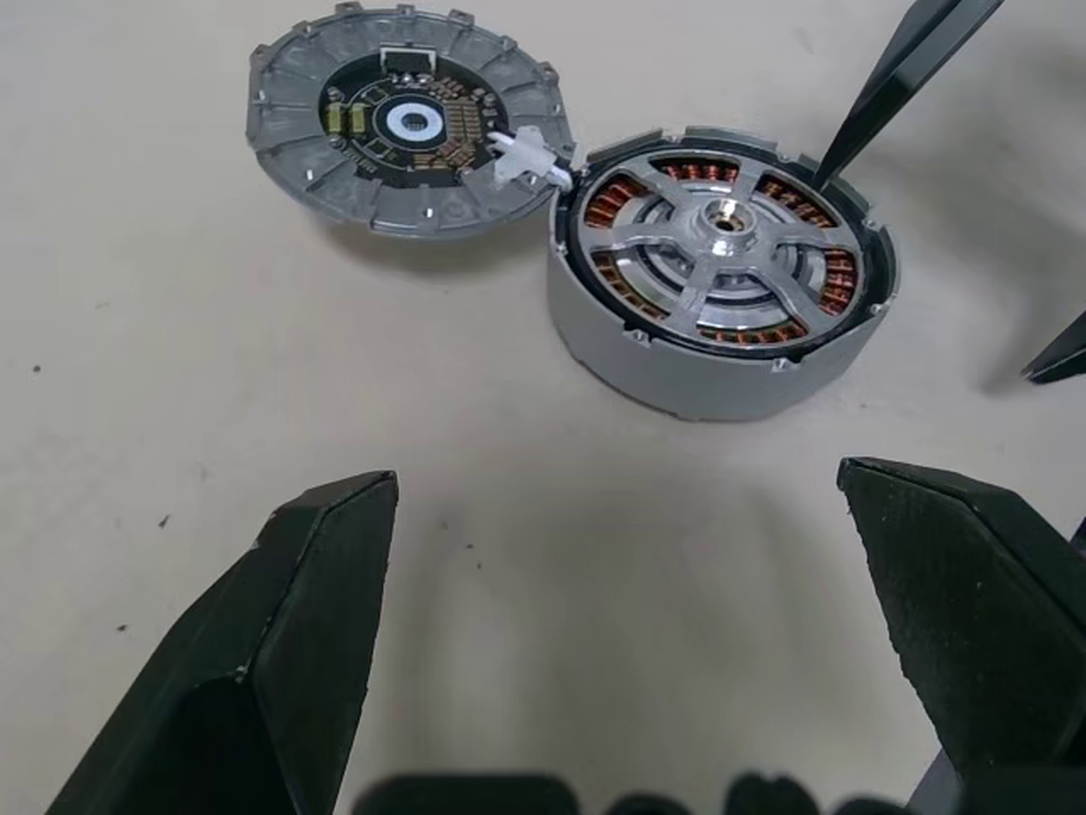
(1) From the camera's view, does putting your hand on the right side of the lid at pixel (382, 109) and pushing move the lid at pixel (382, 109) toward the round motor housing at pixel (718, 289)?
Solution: No.
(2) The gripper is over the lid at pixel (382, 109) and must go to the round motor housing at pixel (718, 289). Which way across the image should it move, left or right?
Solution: Right.
